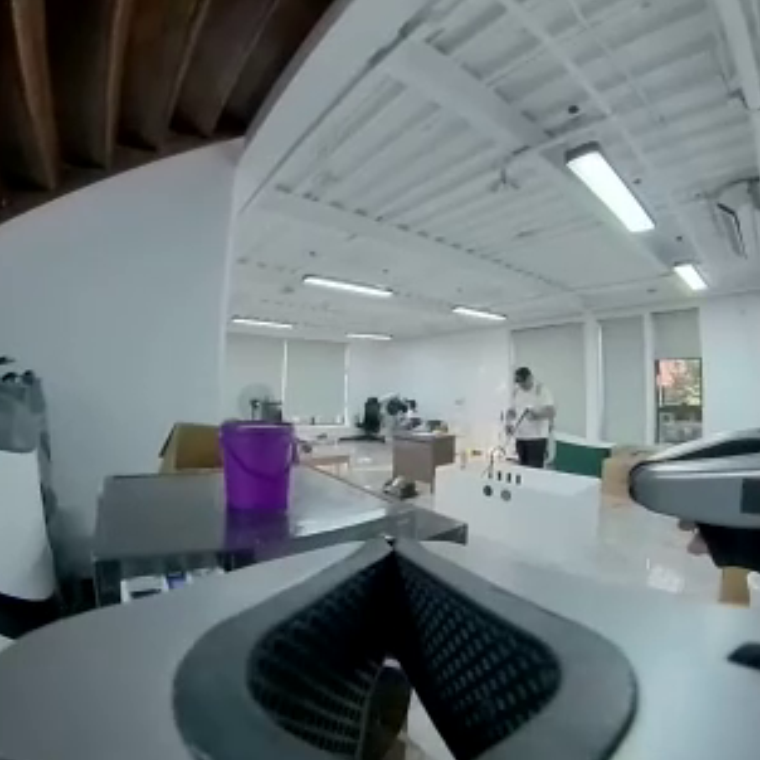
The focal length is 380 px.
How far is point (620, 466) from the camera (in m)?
4.180
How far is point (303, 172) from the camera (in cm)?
260.7
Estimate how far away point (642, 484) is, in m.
0.188
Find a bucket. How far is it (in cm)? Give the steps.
Location: (260, 451)
Edge pixels: (225, 466), (293, 466)
Size in pixels = 293 - 225 = 68 px
Physical size ≈ 14.2 cm
Distance = focal length · physical size / size in pixels = 380 · 14.2 / 68 = 79.4 cm
